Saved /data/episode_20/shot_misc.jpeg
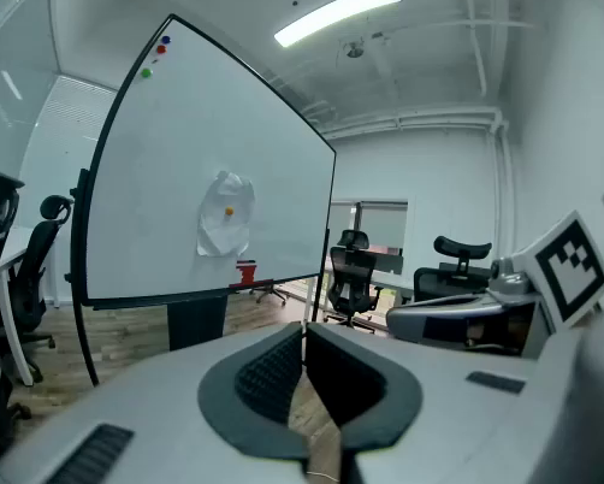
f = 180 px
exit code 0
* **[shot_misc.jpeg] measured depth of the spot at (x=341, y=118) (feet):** 8.9
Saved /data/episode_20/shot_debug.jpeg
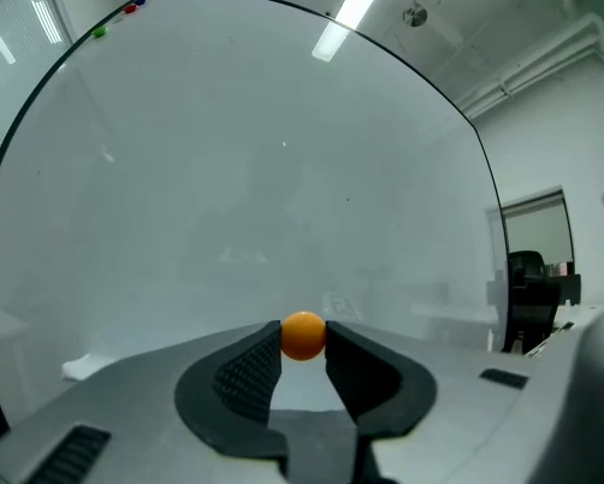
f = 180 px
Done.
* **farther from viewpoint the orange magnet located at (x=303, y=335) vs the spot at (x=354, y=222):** spot at (x=354, y=222)
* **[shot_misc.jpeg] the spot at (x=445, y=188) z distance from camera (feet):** 6.5
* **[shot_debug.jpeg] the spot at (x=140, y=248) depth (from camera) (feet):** 0.4
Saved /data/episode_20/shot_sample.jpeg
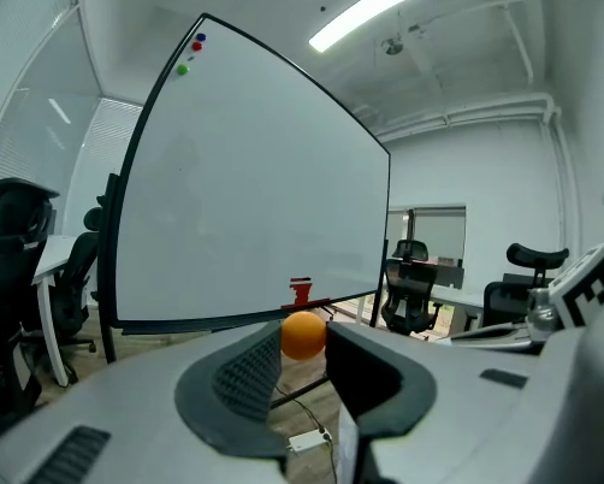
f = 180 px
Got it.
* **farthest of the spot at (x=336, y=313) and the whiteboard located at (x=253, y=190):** spot at (x=336, y=313)
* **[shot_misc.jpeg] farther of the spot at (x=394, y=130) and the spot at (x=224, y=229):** spot at (x=394, y=130)
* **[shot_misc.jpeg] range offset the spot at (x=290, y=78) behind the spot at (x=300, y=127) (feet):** 4.4
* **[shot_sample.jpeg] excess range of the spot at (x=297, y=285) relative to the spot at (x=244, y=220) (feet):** 0.5
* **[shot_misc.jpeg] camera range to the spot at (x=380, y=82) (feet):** 6.6
